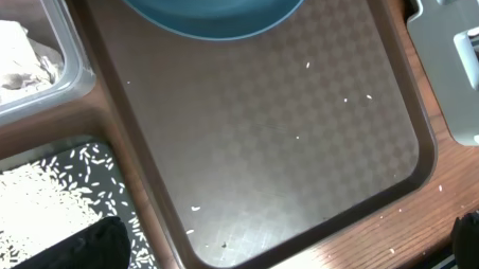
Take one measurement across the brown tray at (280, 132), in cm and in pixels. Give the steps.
True span ~ 29.6 cm
Edge pixels: (120, 112), (383, 3)
Span in pixels = sqrt((383 - 120)**2 + (112 - 3)**2) = 285 px
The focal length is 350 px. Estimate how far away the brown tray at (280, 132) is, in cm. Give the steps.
Distance from the camera = focal length * true span / span in pixels = 350 * 29.6 / 285 = 36.4 cm
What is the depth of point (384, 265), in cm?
38.8
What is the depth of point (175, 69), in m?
0.33
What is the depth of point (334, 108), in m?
0.37
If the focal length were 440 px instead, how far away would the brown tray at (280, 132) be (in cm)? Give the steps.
Distance from the camera = focal length * true span / span in pixels = 440 * 29.6 / 285 = 45.7 cm
